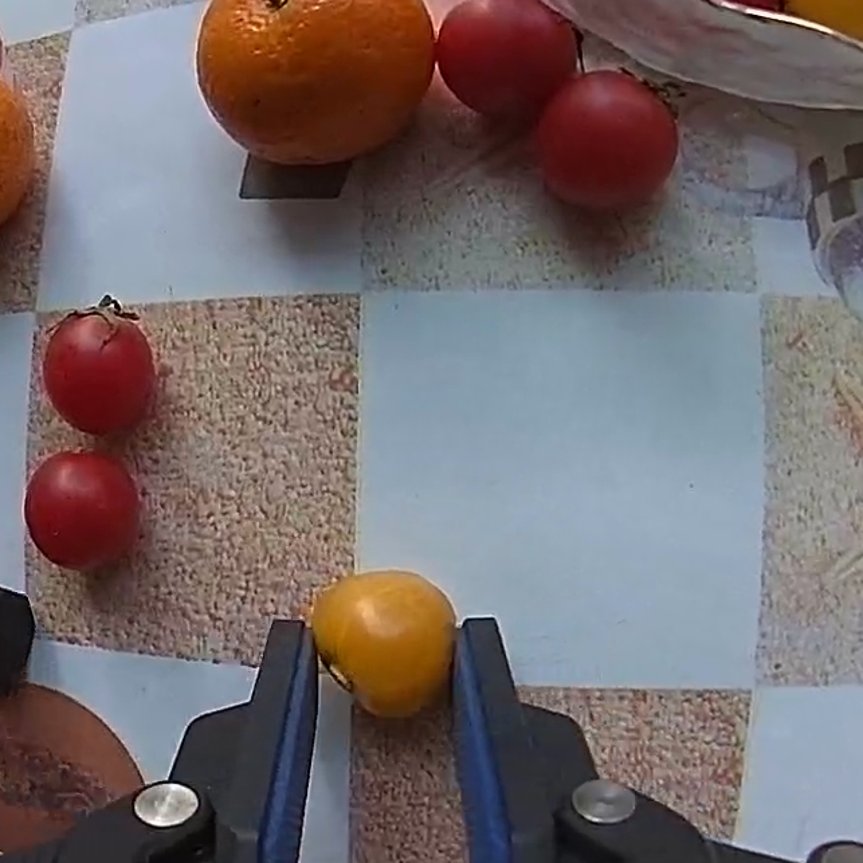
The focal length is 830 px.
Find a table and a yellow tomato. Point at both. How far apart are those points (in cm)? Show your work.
Table: at (575, 451), depth ≈ 13.0 cm
Yellow tomato: at (387, 642), depth ≈ 11.6 cm
Gap in the image plane ≈ 4.1 cm
Depth gap = 13.0 − 11.6 = 1.4 cm
Distance = √(gap in the image plane² + depth gap²) = √(4.1² + 1.4²) = 4.3 cm
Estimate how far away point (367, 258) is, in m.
0.139
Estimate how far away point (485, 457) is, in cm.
13.3
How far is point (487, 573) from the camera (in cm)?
13.2
